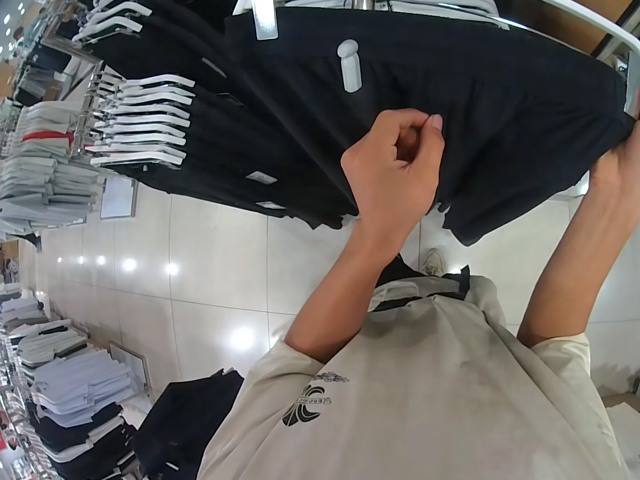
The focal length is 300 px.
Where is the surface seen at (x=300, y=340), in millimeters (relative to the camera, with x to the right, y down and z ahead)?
(-25, 117, 336)

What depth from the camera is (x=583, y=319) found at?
23.2cm

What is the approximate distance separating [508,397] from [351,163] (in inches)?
10.29

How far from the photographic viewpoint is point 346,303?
296 millimetres

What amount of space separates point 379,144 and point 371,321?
267 millimetres

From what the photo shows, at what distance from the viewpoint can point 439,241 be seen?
136.5 centimetres

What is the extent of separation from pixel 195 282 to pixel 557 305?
6.223 feet

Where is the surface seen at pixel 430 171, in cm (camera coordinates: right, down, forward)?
(8.5, -5.5, 21.8)

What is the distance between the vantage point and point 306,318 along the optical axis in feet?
1.113

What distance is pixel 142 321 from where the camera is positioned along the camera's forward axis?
6.769ft

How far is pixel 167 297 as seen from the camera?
6.210 feet

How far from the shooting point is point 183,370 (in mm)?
1847

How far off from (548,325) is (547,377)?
7.2 centimetres

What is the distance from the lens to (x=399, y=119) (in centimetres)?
21.1

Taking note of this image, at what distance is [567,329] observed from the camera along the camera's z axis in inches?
9.51

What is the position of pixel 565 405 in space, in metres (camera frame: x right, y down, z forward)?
(0.223, 0.153, 0.172)
